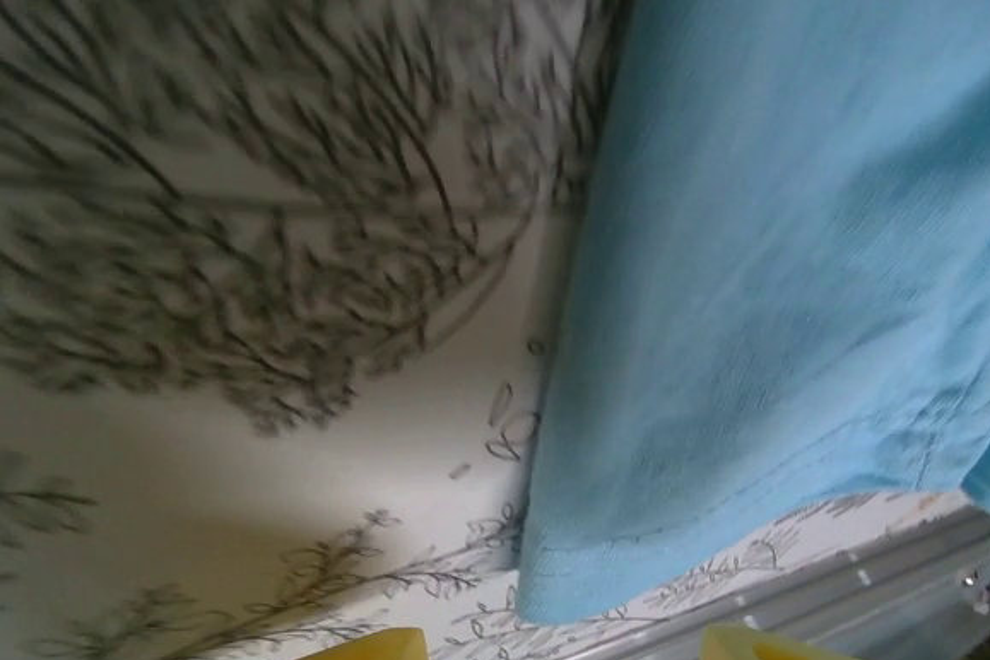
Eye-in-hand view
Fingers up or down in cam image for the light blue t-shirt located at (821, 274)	Up
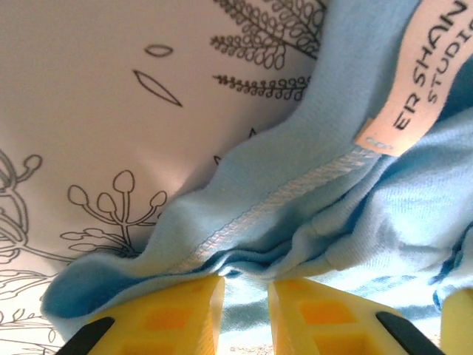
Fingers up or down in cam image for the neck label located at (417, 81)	Up
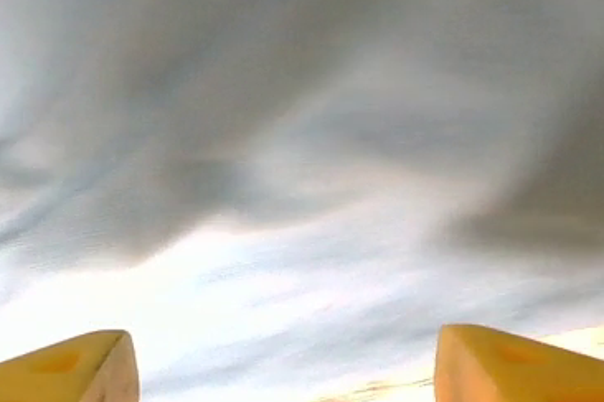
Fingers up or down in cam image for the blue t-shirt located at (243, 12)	Up
